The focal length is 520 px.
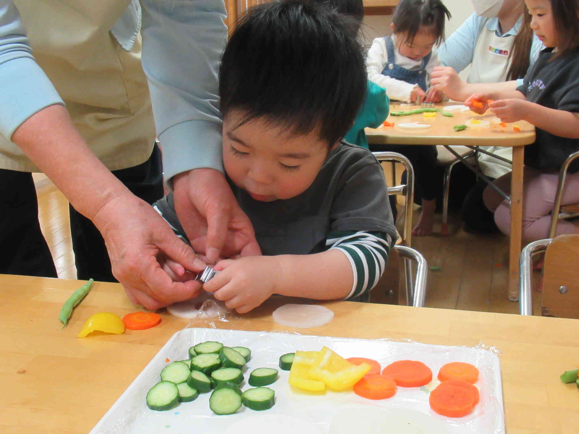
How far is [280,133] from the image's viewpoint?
0.79m

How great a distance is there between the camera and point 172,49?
36.9 inches

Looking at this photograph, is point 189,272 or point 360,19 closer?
point 189,272

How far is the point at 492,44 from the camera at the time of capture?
278cm

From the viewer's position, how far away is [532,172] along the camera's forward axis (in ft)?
6.93

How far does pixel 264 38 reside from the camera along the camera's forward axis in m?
0.81

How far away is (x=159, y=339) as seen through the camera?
0.67 metres

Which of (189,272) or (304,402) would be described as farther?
(189,272)

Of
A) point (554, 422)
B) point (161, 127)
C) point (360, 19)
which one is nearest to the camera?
point (554, 422)

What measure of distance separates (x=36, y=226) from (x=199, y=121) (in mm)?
454

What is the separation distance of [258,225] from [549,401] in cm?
61

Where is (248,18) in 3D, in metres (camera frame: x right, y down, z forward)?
(-0.07, -0.32, 0.85)

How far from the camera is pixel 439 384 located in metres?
0.55

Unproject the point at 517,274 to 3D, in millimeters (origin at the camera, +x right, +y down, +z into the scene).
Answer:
(884, 223, 2016)

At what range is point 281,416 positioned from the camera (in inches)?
19.8

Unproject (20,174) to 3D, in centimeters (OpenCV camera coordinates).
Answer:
(-54, -9, 105)

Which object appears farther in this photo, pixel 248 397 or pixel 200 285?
pixel 200 285

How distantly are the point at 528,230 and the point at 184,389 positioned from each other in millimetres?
1912

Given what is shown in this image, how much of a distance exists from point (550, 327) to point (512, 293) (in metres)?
1.51

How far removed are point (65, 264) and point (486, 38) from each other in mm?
2464

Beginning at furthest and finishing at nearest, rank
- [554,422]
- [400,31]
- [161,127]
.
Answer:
[400,31], [161,127], [554,422]

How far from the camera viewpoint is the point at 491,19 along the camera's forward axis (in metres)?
2.75

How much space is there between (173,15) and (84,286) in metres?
0.50
